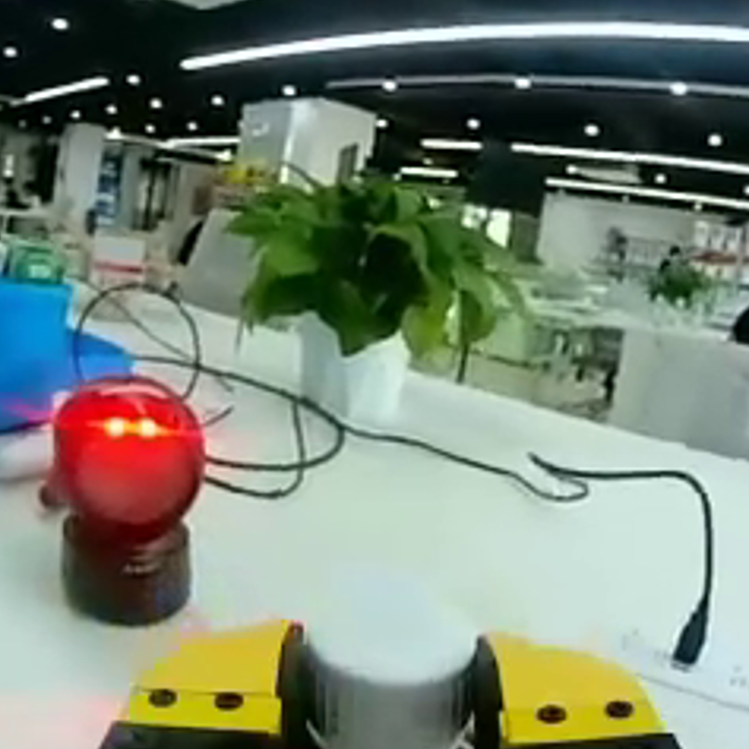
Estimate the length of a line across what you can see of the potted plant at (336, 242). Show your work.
True size: about 25.9 cm
Edge pixels: (285, 183), (427, 348)
Apparent size = sqrt((427 - 285)^2 + (348 - 183)^2) = 218 px
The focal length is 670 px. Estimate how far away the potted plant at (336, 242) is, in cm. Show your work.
Distance = focal length * true size / apparent size = 670 * 25.9 / 218 = 79.6 cm
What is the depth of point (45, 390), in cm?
56.5
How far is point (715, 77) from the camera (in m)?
4.388
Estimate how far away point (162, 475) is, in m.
0.325
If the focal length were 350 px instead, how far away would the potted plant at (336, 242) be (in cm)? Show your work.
Distance = focal length * true size / apparent size = 350 * 25.9 / 218 = 41.6 cm
